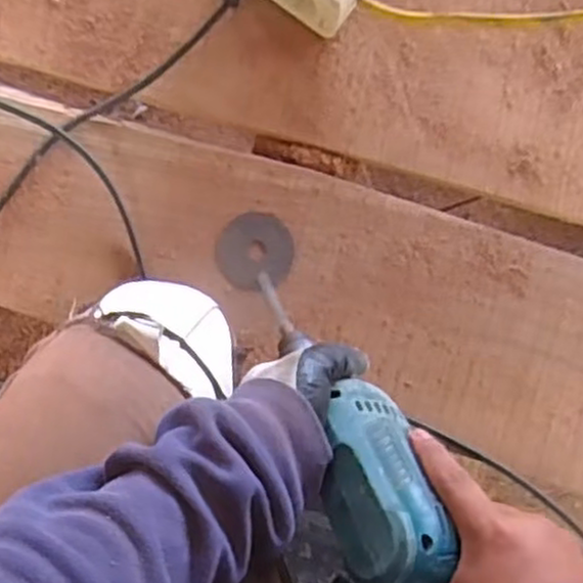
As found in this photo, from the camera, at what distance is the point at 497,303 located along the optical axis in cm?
66.1

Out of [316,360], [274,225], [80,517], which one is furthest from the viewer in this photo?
[274,225]

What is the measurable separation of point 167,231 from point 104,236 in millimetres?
52

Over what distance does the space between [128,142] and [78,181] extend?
53mm

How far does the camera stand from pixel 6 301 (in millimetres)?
606

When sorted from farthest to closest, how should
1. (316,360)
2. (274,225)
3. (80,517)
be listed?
(274,225) → (316,360) → (80,517)

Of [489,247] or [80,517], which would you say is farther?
[489,247]

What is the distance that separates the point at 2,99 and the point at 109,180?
0.371 ft

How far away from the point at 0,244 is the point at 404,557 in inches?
16.60

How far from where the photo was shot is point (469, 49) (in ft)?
2.292

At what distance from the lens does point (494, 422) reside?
64.2 centimetres

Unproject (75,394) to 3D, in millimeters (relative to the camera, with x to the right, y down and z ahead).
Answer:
(-132, 63, 441)

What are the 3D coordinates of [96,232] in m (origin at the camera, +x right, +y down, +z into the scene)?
(-0.163, -0.046, 0.622)

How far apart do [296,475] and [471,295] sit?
29.5 centimetres

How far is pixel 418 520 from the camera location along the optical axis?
0.391 m

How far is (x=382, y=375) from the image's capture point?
637mm

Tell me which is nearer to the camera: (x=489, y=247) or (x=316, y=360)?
(x=316, y=360)

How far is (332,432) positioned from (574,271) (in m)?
0.327

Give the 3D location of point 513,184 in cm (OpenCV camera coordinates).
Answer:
(18.0, -8.2, 68.5)

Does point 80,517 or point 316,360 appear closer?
point 80,517

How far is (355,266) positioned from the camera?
65.2 cm

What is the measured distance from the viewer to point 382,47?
2.271 ft

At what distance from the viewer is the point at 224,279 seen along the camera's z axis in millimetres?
632
